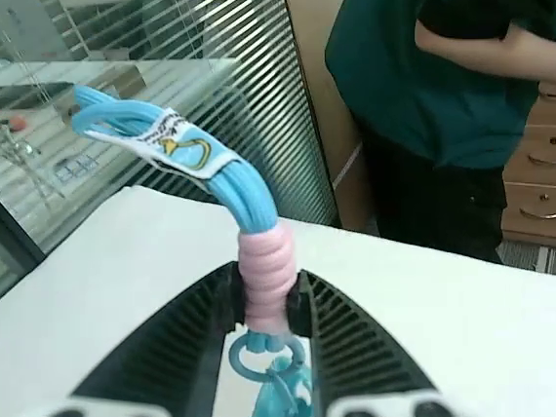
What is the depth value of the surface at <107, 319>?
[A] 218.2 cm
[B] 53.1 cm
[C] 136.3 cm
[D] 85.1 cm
[B] 53.1 cm
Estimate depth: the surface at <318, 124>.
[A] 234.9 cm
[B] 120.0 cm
[B] 120.0 cm
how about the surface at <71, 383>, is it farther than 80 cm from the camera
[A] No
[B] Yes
[A] No
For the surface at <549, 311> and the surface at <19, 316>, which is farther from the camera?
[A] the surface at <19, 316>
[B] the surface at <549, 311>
[A] the surface at <19, 316>
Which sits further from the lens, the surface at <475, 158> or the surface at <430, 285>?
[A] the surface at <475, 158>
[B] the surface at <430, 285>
[A] the surface at <475, 158>
